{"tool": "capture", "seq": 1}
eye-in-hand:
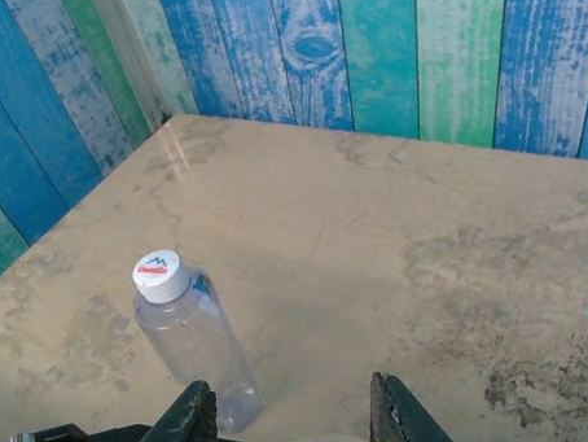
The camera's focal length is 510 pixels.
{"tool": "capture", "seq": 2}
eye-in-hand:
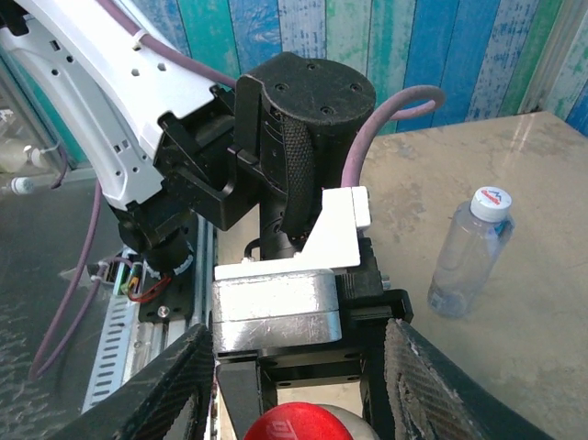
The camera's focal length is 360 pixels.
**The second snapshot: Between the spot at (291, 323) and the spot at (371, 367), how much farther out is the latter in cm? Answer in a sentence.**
The gap is 4.5cm.

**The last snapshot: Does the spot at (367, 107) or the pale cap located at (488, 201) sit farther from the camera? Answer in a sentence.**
The pale cap located at (488, 201) is the farther one.

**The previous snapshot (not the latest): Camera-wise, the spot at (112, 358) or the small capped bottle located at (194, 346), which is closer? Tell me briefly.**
The small capped bottle located at (194, 346).

